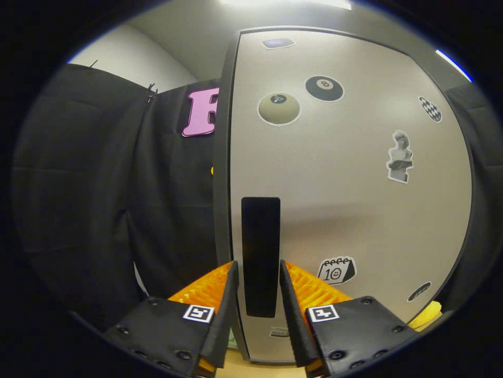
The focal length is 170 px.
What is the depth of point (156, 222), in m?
0.779
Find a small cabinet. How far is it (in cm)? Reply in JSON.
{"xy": [347, 199], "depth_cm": 13.7}
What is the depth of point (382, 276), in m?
0.127
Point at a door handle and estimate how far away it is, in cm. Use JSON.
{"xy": [260, 252], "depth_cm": 13.2}
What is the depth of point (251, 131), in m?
0.153
